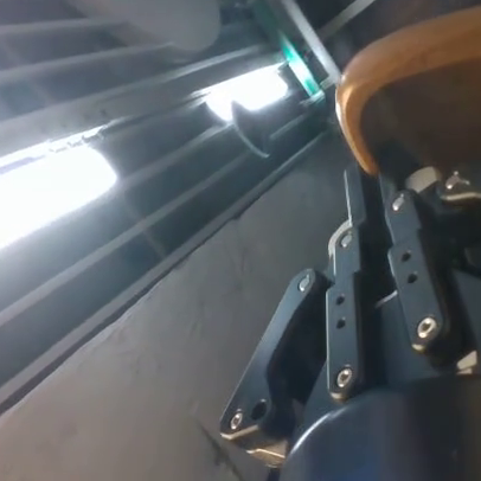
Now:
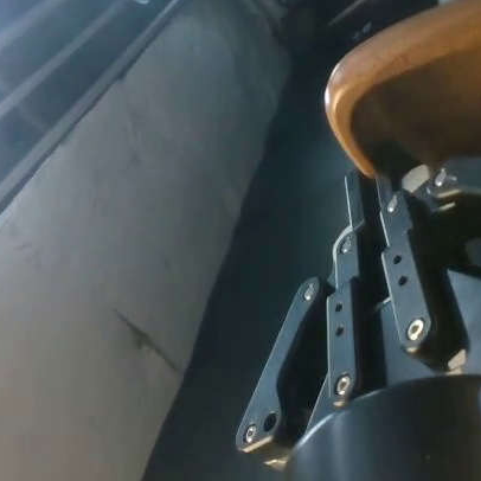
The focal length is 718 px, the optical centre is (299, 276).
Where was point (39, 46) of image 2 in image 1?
[170, 185]
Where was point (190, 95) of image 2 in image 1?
[296, 238]
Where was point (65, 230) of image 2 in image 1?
[166, 344]
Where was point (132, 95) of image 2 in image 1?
[244, 233]
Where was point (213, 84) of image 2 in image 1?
[319, 231]
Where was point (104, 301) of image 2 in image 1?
[191, 415]
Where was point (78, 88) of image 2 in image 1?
[198, 222]
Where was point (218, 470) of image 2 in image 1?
out of view
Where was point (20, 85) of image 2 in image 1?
[149, 215]
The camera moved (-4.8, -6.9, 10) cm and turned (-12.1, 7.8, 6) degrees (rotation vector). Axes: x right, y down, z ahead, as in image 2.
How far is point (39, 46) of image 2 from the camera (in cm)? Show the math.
In image 1: (170, 185)
Lens distortion: small
With the camera's turn undone = (170, 185) rotated by (12.1, -7.8, -6) degrees = (38, 39)
Disparity in y = 39 - 46 = -7 px, too small to triangulate
Depth ≈ 265.1 cm
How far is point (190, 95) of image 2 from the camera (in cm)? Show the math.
In image 1: (296, 238)
Lens distortion: small
With the camera's turn undone = (296, 238) rotated by (12.1, -7.8, -6) degrees = (183, 87)
Disparity in y = 87 - 95 = -8 px, too small to triangulate
Depth ≈ 333.2 cm
